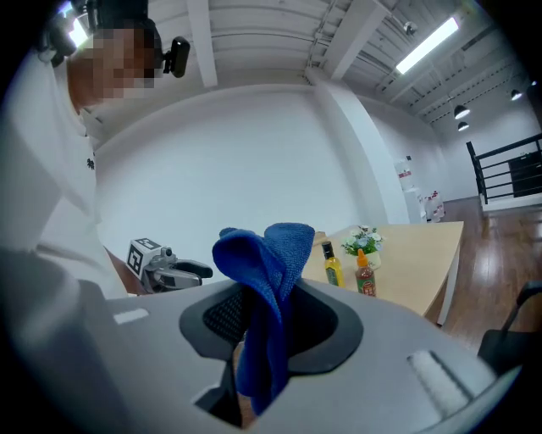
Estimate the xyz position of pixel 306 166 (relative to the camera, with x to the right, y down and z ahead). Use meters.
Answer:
(0.337, -0.488, 1.219)

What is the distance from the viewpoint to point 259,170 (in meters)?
1.135

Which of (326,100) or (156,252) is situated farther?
(326,100)

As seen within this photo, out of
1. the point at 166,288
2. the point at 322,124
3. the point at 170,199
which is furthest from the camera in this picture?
the point at 322,124

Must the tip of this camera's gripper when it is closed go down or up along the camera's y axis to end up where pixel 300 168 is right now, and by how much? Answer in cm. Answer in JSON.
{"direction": "up", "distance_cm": 51.5}

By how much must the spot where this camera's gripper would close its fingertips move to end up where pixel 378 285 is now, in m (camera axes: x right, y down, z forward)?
(0.382, 0.195, 0.234)

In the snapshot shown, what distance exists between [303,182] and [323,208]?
0.322 metres

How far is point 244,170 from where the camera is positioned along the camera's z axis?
43.71 inches

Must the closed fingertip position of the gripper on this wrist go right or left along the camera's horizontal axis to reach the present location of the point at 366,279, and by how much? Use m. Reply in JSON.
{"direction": "right", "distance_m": 0.281}

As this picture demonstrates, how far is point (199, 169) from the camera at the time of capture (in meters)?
1.038

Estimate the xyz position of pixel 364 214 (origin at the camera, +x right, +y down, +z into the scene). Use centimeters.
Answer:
(106.7, -1.1, 130.1)

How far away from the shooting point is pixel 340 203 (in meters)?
1.251

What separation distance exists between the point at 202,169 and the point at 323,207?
3.911 ft

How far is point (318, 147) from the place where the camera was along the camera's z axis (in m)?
1.267

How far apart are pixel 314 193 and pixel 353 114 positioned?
114.1cm

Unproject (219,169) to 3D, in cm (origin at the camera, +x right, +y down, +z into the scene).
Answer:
(-47.8, -41.6, 107.3)

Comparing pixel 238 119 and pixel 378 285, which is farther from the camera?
pixel 238 119

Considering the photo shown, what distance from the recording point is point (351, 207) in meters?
1.273

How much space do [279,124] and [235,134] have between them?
48.7 cm

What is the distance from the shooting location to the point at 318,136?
50.59 inches

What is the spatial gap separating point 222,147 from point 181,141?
1.475ft

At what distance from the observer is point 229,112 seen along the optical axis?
44.50 inches

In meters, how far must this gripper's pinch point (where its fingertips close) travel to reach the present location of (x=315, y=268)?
0.658

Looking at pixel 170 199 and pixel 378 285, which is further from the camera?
pixel 170 199

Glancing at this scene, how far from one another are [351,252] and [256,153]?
111.5 centimetres

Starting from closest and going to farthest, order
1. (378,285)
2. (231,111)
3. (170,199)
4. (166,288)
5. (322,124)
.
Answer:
(166,288), (378,285), (170,199), (231,111), (322,124)

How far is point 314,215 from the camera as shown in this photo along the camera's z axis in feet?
3.903
